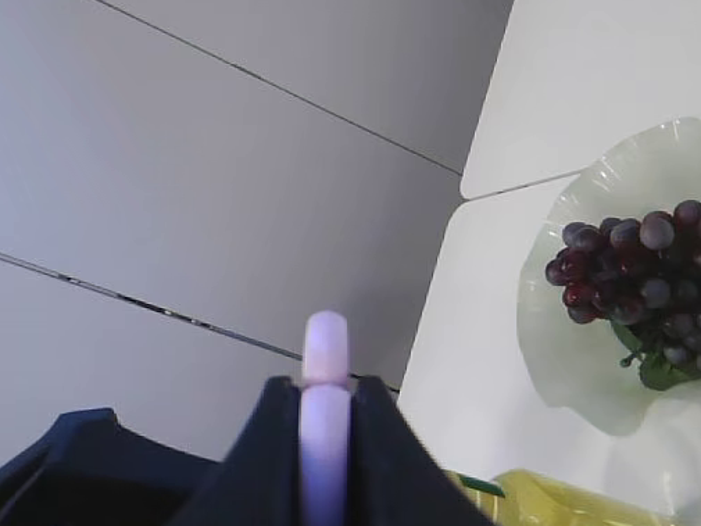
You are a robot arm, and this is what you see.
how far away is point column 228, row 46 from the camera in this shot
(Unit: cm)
112.5 cm

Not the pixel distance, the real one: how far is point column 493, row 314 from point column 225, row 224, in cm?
54.7 cm

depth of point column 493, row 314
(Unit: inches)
27.2 in

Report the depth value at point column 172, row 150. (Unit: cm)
107.5 cm

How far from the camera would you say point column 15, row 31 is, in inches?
39.2 in

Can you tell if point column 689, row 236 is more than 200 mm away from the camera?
Yes

